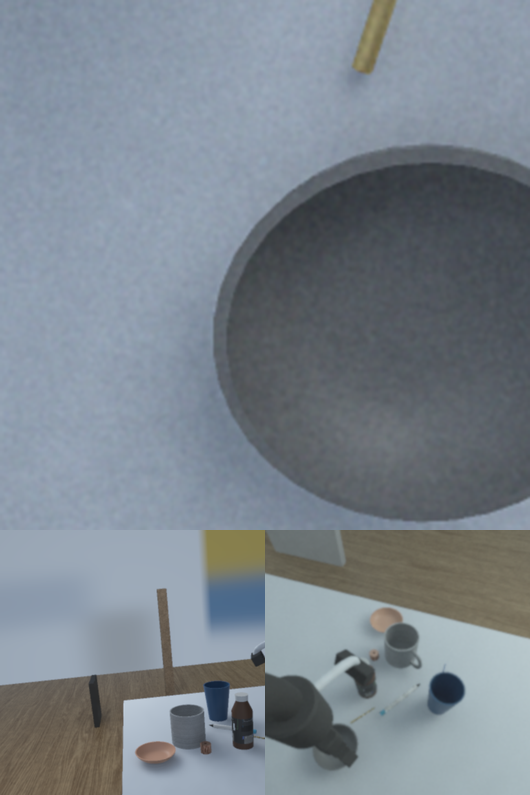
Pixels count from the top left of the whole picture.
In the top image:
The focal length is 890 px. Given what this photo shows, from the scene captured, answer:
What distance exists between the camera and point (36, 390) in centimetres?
24.2

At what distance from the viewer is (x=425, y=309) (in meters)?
0.21

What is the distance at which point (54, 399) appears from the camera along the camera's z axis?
0.24 m

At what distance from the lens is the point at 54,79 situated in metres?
0.21

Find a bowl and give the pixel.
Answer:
(427,332)

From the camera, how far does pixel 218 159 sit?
0.21 m

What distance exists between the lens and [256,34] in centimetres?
19.6

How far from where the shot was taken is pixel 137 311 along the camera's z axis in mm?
228
